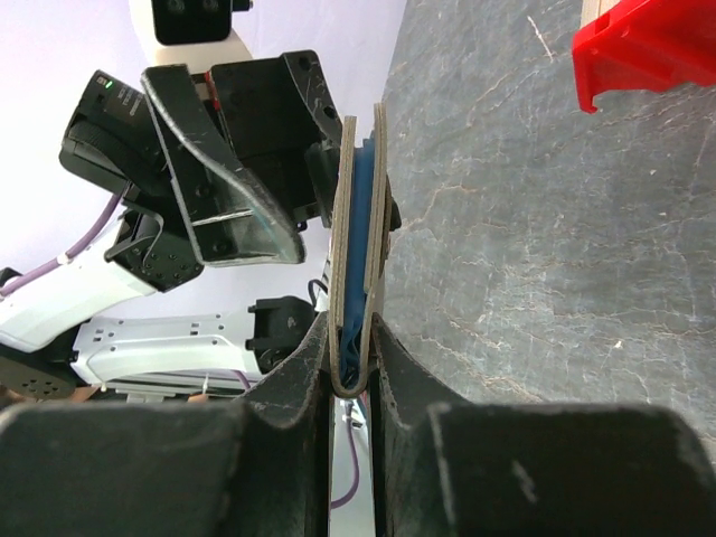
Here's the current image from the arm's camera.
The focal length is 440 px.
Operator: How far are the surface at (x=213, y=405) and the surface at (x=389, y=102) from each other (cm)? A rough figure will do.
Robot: 67 centimetres
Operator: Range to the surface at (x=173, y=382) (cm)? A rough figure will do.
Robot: 75 centimetres
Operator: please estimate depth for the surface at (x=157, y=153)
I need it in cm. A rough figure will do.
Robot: 29 centimetres
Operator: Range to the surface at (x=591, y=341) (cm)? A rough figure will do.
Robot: 26 centimetres
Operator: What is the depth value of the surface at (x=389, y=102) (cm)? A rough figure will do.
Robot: 65 centimetres
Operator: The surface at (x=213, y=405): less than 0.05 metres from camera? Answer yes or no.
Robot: Yes
